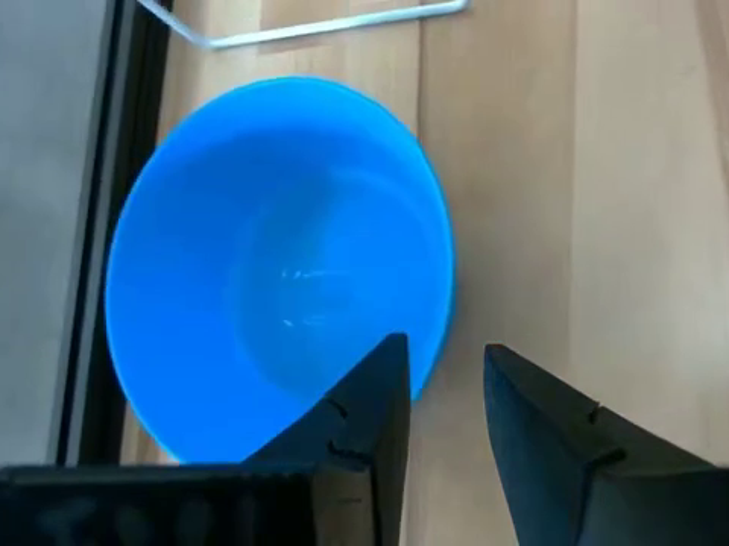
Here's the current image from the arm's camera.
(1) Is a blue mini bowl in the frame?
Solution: yes
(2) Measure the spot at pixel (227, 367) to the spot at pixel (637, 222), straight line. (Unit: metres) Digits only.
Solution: 0.147
